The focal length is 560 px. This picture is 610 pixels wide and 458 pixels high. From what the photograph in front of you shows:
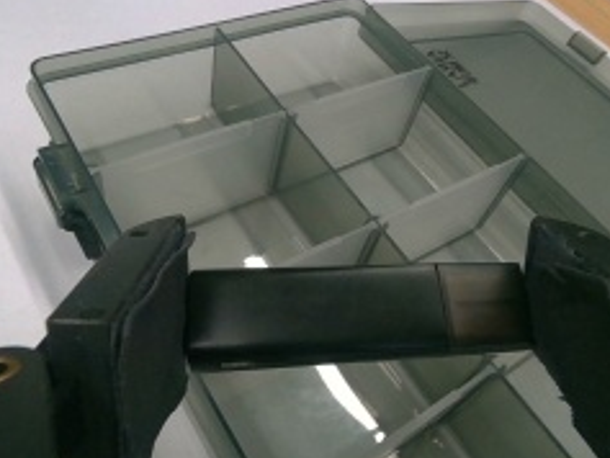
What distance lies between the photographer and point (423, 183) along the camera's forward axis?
22.6 cm

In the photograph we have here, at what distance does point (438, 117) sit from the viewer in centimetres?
21.3

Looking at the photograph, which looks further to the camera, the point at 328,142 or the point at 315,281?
the point at 328,142

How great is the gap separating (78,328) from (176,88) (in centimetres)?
15.8

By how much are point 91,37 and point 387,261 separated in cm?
17.4

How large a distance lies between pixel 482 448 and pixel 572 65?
0.222m

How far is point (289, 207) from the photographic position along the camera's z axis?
7.94 inches

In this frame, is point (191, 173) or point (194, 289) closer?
point (194, 289)

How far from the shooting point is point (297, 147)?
0.583 feet

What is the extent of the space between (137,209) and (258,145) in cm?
4.3

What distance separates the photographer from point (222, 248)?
0.192m

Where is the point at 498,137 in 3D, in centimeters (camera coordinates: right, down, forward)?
(6.6, -3.1, 19.0)

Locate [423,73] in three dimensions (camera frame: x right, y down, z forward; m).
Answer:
(0.043, -0.056, 0.201)

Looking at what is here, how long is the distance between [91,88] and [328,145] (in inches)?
3.27

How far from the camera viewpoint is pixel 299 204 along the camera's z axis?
194 millimetres

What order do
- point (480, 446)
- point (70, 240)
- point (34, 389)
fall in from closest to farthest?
point (34, 389) < point (480, 446) < point (70, 240)

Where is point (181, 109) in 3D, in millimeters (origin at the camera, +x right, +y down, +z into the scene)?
(-48, -47, 217)

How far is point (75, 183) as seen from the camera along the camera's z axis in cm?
15.4

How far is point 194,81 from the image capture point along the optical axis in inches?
8.25

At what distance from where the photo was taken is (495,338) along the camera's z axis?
8.4cm

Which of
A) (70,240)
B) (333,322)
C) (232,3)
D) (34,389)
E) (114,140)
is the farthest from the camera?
(232,3)

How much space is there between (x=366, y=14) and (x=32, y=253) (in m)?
0.154

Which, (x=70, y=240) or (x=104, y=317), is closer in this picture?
(x=104, y=317)
